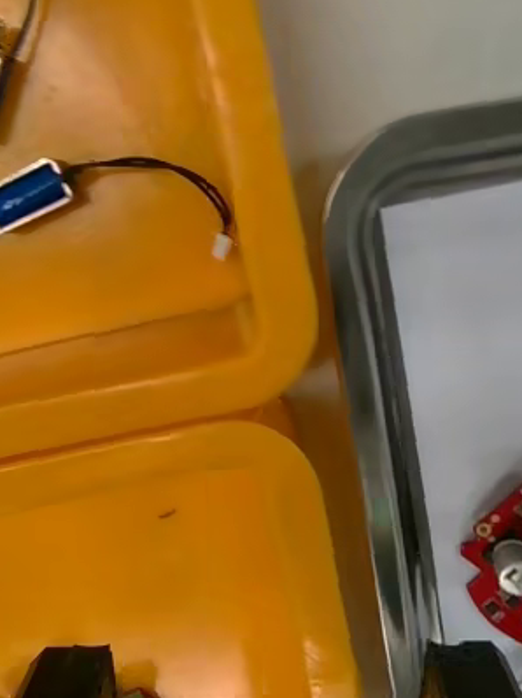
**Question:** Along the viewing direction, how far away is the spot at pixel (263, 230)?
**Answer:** ~7.3 inches

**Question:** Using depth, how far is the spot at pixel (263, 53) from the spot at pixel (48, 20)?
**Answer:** ~3.9 inches

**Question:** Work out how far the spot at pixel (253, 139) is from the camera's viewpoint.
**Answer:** ~7.1 inches

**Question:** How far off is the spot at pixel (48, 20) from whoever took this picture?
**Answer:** ~9.2 inches

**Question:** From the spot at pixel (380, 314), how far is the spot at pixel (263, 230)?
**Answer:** ~3.2 inches

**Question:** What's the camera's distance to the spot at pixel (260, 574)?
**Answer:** ~11.1 inches

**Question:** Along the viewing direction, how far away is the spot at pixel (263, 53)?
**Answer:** ~6.9 inches

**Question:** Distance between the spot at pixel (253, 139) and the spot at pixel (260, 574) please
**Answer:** ~7.0 inches

